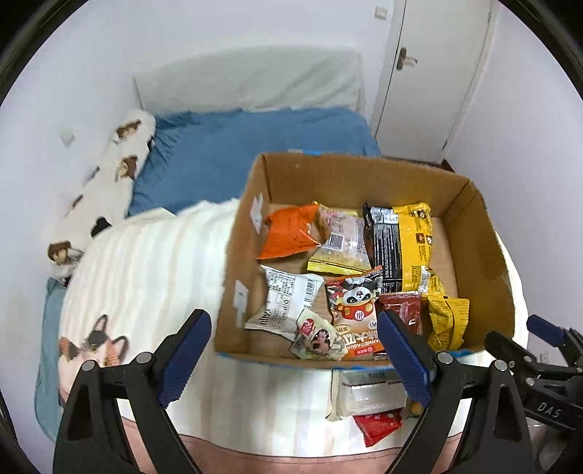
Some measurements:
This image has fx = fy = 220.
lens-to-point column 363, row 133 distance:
108.5 centimetres
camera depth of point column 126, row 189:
76.3 centimetres
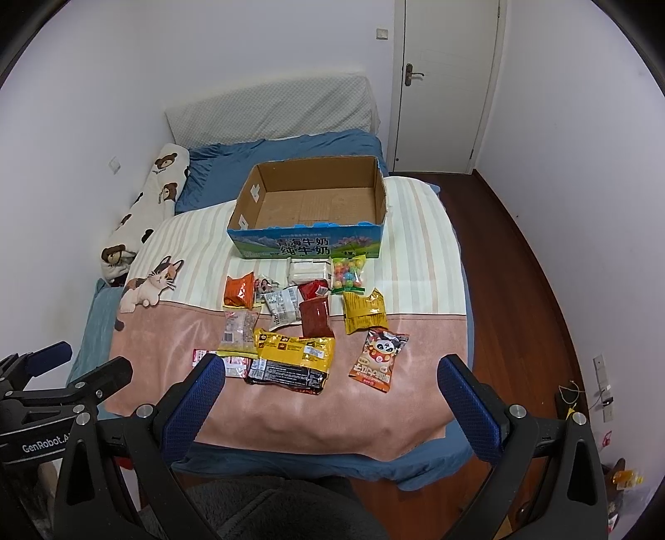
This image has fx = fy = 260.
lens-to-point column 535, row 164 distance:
120.8 centimetres
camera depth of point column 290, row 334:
50.3 centimetres
